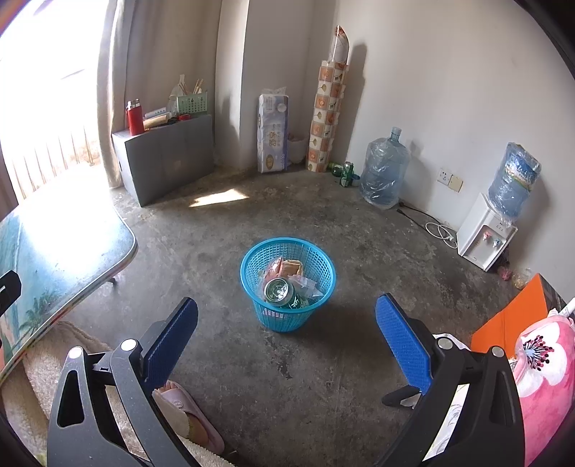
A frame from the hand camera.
For this image, determine the depth of the slipper at x=187, y=410. [metres] Roughly is fine.
0.38 metres
Tell me the distance from the viewpoint to the point at x=221, y=196. [metres] Roughly is fine.
1.17 metres
i need the depth for the point at x=317, y=126
[metres] Roughly is fine.
1.30 metres
What's the depth of the point at x=142, y=241 in this frame, in metres? Roughly is fine.
0.86 metres
Estimate depth: the point at x=141, y=249. [metres] Roughly is fine.
0.83 metres
Can you tell if the point at x=413, y=269 is closer to the camera than the point at x=217, y=180?
yes
Would the point at x=412, y=199 be more than 2.1 metres from the camera in this shot?
no
